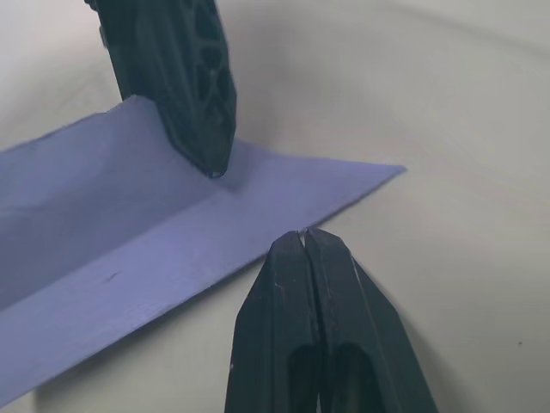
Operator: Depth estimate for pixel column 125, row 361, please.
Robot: 9.1 cm.
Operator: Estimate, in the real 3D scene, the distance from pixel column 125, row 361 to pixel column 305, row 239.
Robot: 6.0 cm.
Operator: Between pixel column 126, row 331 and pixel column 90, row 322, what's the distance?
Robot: 1.2 cm.
